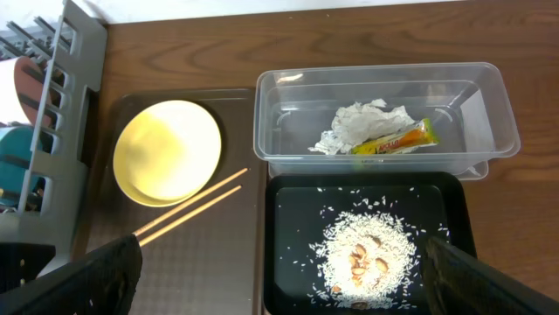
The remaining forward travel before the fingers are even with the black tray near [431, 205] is 0.273 meters.
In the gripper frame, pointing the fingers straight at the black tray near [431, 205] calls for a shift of 0.223 meters right and 0.163 meters down.
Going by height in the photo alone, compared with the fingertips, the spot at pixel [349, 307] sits lower.
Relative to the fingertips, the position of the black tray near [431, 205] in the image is higher.
